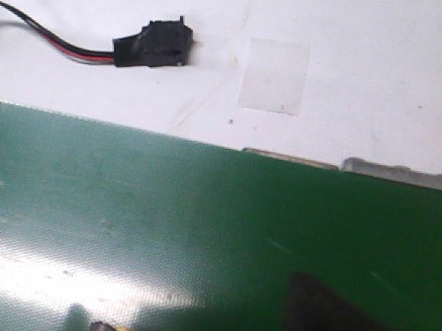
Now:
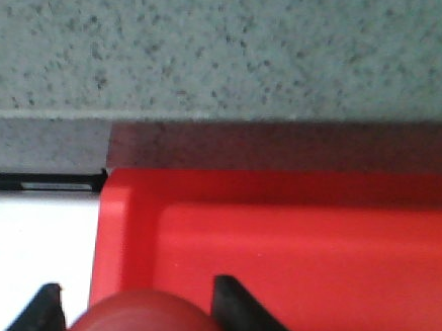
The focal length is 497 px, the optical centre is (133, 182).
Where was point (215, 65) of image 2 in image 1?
out of view
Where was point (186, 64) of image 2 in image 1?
out of view
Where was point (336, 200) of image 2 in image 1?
out of view
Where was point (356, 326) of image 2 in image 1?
out of view
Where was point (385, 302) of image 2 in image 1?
out of view
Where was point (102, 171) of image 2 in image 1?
out of view
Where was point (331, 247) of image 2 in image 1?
out of view
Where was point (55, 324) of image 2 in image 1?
on the gripper
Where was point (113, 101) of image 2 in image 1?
out of view
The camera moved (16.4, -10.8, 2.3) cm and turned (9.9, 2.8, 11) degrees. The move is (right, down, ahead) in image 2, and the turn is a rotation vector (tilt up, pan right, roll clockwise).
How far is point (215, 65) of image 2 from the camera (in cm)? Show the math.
Match in image 1: out of view, so can't triangulate
Depth ≈ 17.6 cm
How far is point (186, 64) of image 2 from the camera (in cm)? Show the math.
Match in image 1: out of view, so can't triangulate
Depth ≈ 17.8 cm
